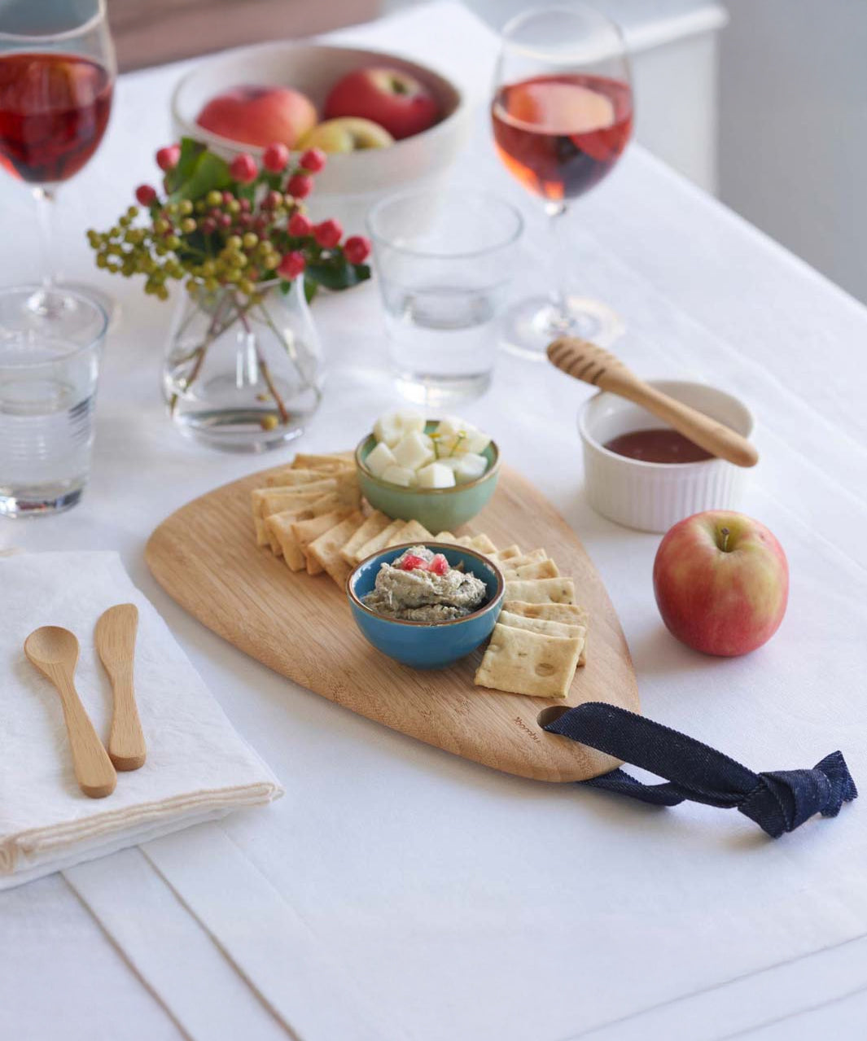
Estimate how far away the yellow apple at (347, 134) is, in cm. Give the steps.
Opposite edges: (300, 143), (392, 137)
Real size ≈ 5.6 cm
Apparent size = √((392 − 300)² + (143 − 137)²) = 92 px
Focal length ≈ 2670 px
Distance from the camera = focal length × real size / apparent size = 2670 × 5.6 / 92 = 162.5 cm
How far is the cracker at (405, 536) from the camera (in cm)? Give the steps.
Opposite edges: (383, 546), (433, 539)
Real size ≈ 2.7 cm
Apparent size = √((433 − 383)² + (546 − 539)²) = 50 px
Distance from the camera = focal length × real size / apparent size = 2670 × 2.7 / 50 = 144.2 cm
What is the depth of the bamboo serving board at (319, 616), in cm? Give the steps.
Opposite edges: (163, 519), (638, 709)
Real size ≈ 26.1 cm
Apparent size = √((638 − 163)² + (709 − 519)²) = 512 px
Distance from the camera = focal length × real size / apparent size = 2670 × 26.1 / 512 = 136.1 cm
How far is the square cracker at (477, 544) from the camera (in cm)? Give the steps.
Opposite edges: (460, 536), (497, 551)
Real size ≈ 2.1 cm
Apparent size = √((497 − 460)² + (551 − 536)²) = 40 px
Distance from the camera = focal length × real size / apparent size = 2670 × 2.1 / 40 = 140.2 cm
